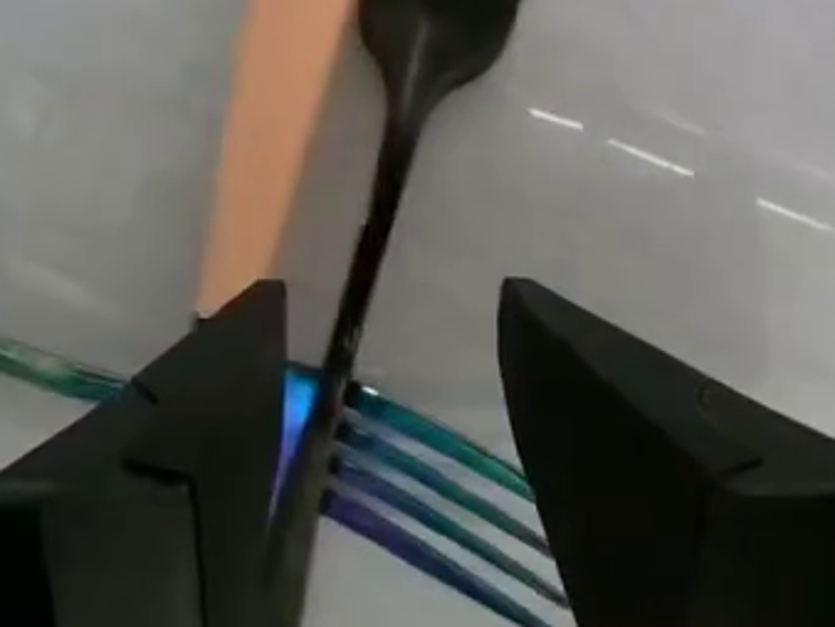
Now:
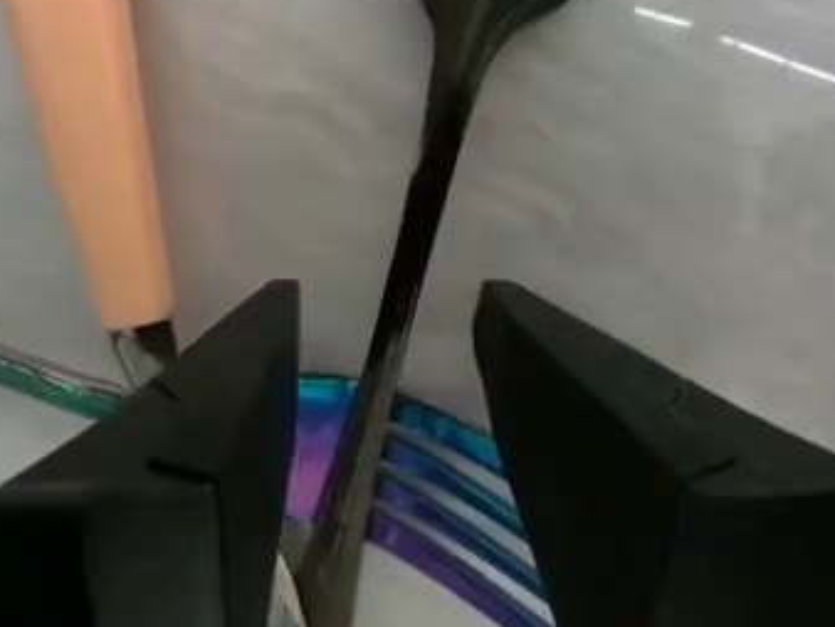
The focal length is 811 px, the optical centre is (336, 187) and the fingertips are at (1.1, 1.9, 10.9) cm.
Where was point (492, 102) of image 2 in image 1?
[427, 145]
